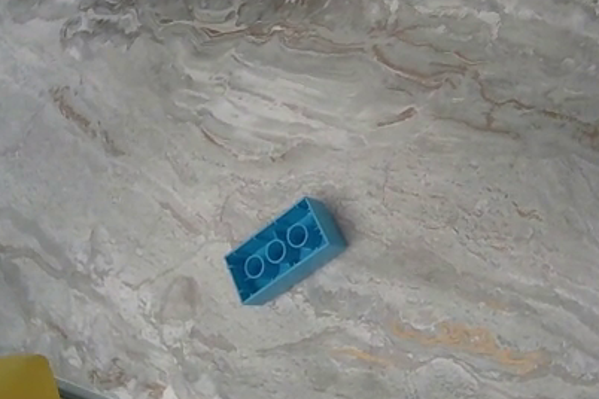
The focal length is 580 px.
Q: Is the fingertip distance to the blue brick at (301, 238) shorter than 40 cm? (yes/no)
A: yes
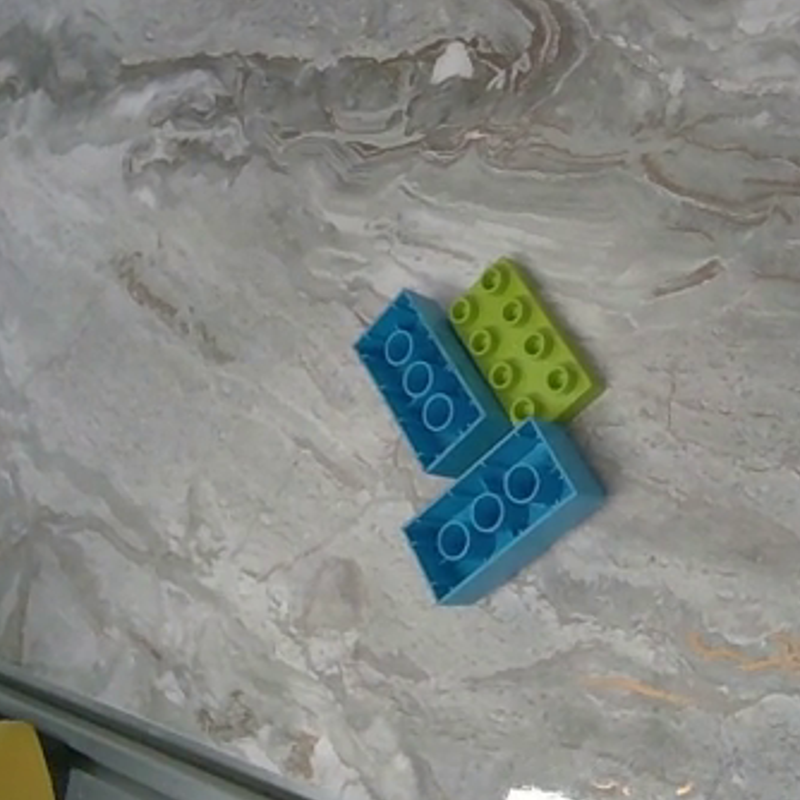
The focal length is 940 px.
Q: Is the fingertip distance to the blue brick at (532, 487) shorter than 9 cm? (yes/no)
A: no
